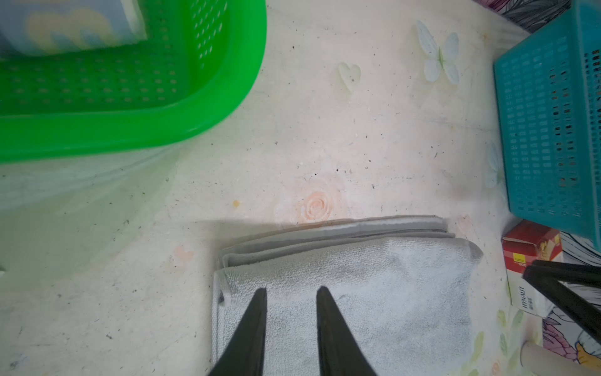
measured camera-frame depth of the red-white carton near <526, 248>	0.366 m
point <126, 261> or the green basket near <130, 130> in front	the green basket near <130, 130>
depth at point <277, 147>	0.218 m
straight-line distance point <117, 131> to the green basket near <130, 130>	0.005 m
